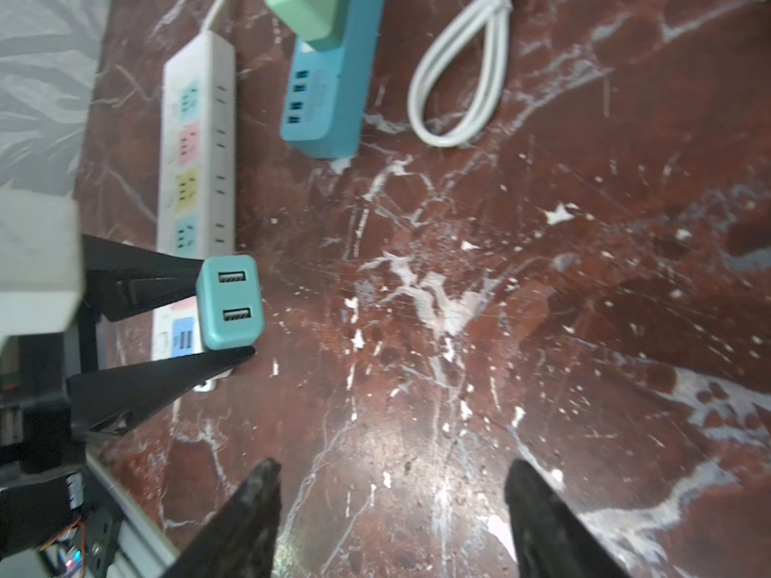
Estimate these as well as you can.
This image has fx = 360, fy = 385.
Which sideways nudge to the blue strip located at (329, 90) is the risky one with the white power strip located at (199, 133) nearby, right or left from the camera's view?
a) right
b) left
b
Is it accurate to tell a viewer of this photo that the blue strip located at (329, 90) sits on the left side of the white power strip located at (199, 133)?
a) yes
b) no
b
